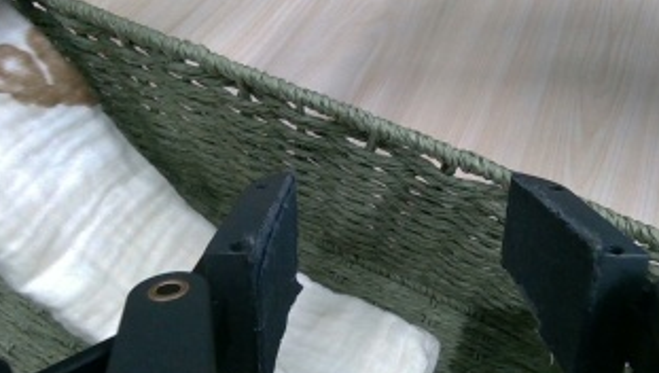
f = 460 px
What's the depth of the surface at (499, 143) in this frame? Give it in meters. Digits only.
0.294

depth from camera for the surface at (467, 318)
Give it in meters. Digits only.
0.233

How far back from the lens is the surface at (143, 189)? Give it in meters. Digits only.
0.198

depth of the surface at (185, 352)
Give it in meters. Digits only.
0.058

Which is closer: the surface at (607, 66), the surface at (594, 348)?
surface at (594, 348)

Distance of the surface at (499, 143) relative to the surface at (185, 352)? Give it in meters. Digits only.
0.273

